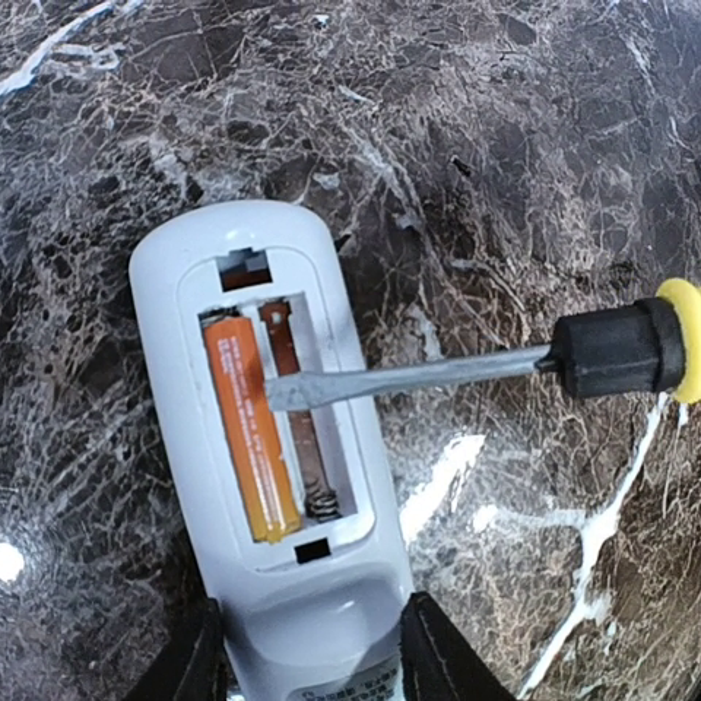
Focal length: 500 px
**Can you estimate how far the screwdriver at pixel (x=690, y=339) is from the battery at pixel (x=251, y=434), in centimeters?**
7.8 centimeters

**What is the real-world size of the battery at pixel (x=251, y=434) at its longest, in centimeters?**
4.4 centimeters

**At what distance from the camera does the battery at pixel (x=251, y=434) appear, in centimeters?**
9.3 centimeters

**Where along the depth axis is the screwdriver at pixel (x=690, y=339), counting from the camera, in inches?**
2.4 inches

